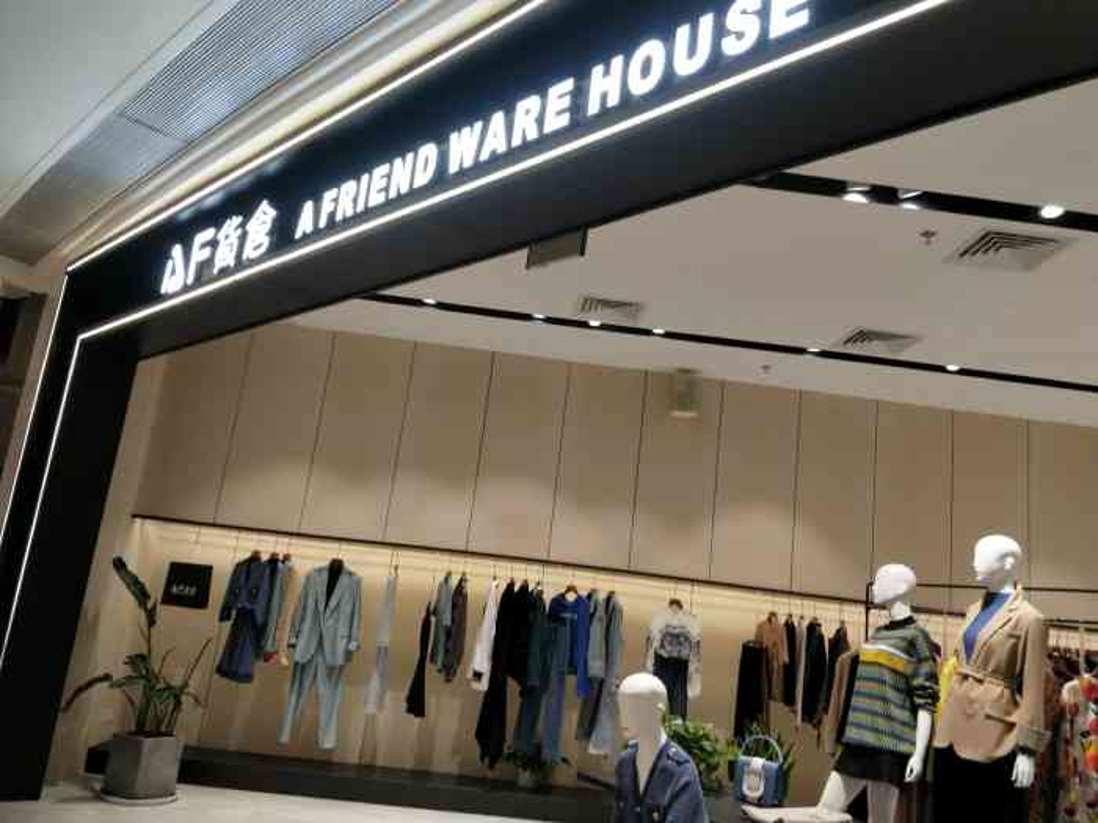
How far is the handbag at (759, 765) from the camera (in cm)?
405.5
